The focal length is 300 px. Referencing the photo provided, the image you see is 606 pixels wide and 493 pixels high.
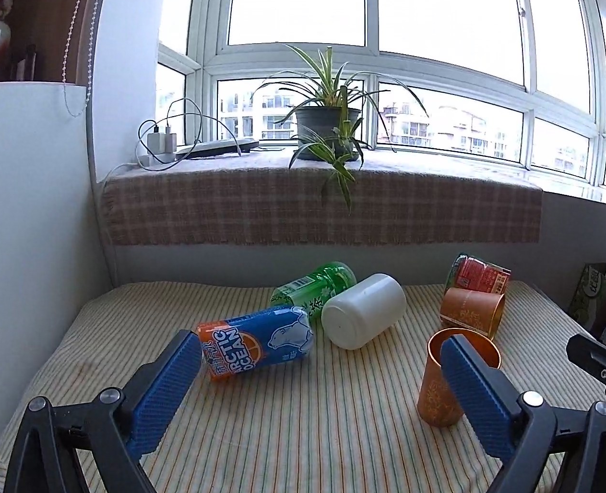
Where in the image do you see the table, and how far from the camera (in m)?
[317, 452], 0.219 m

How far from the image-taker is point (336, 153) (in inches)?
18.64

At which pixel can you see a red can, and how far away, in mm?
(481, 275), 391 mm

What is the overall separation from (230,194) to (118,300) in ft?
0.896

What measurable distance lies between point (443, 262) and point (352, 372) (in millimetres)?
338

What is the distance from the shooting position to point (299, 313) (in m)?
0.323

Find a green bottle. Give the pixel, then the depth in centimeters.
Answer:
[315,287], 39.3 centimeters

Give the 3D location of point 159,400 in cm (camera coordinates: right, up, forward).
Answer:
(-4.3, -4.5, 7.2)

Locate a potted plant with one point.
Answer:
[329,128]

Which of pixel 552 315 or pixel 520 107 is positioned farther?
pixel 520 107

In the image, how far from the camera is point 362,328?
1.062 ft

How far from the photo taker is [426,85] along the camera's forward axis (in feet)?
3.590

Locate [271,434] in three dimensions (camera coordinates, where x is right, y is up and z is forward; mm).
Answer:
(-32, -176, 238)

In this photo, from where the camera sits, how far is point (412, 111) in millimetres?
1169

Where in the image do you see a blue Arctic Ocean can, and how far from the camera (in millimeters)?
(255,349), 294 millimeters

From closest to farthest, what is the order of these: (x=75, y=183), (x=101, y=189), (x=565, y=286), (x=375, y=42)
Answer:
(x=75, y=183)
(x=101, y=189)
(x=565, y=286)
(x=375, y=42)

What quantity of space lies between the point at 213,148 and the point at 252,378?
579 millimetres

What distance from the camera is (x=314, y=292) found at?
15.28 inches

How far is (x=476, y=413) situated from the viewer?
0.230ft

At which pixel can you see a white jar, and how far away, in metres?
[363, 316], 0.325 metres

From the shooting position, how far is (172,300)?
45.2 centimetres

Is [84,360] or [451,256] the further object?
[451,256]

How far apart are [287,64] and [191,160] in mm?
698
